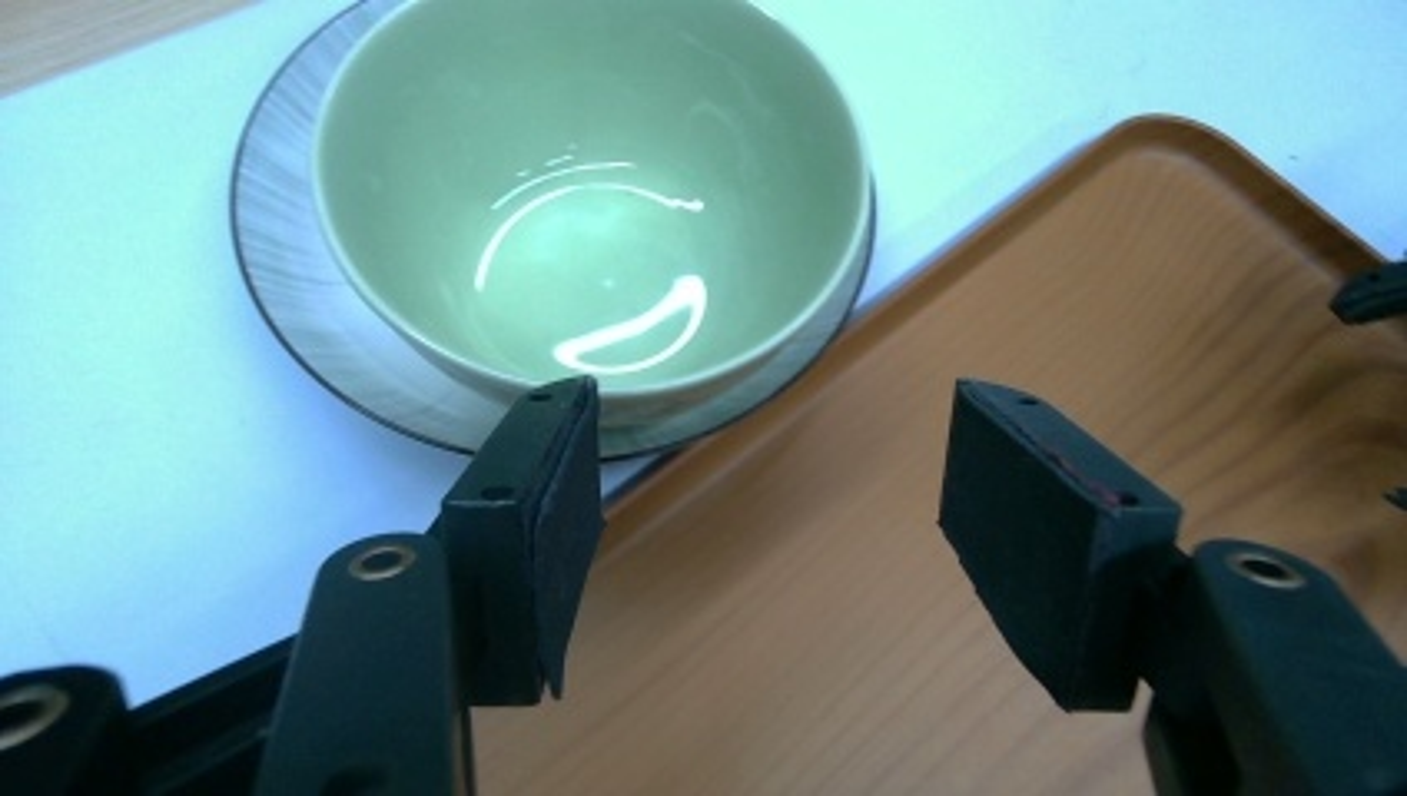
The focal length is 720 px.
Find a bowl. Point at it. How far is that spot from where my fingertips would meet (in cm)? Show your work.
Where the fingertips would meet: at (765, 446), depth ≈ 11.4 cm
Bowl: at (592, 170), depth ≈ 23.1 cm
Ahead = object depth − fingertip depth = 23.1 − 11.4 = 11.7 cm
Right of the fingertips ≈ -4.5 cm
Down from the fingertips ≈ -8.1 cm
Distance = √(ahead² + right² + down²) = √(11.7² + (-4.5)² + (-8.1)²) = 14.9 cm
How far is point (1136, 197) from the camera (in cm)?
26.2
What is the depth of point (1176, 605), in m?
0.068
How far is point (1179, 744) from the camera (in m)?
0.064
